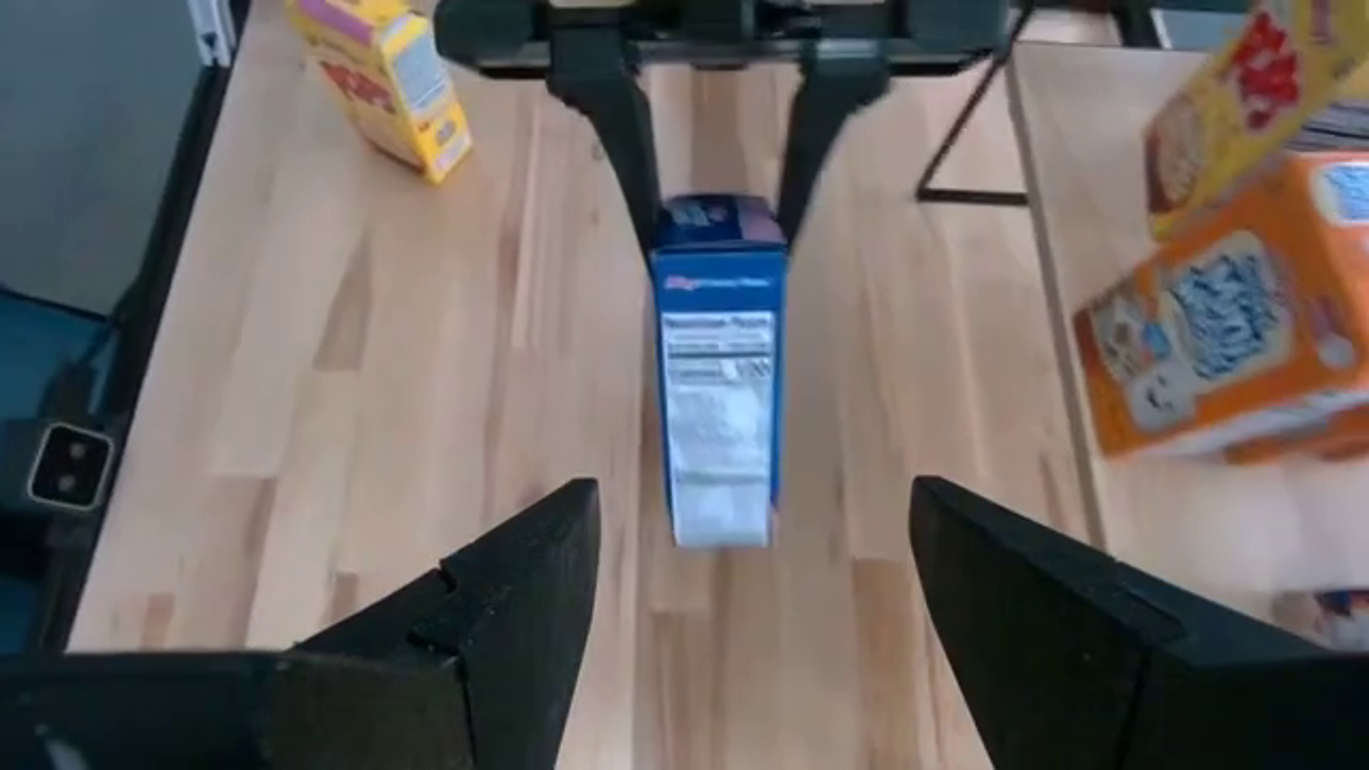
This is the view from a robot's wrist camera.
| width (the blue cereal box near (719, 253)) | 4 cm |
